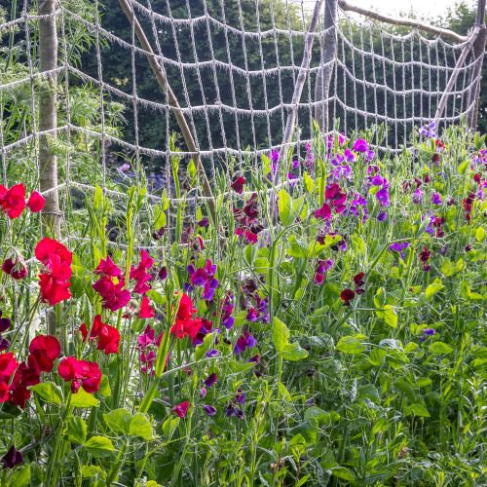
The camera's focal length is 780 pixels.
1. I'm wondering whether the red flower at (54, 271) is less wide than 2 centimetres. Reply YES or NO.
NO
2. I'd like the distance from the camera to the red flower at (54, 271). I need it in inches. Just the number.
38.0
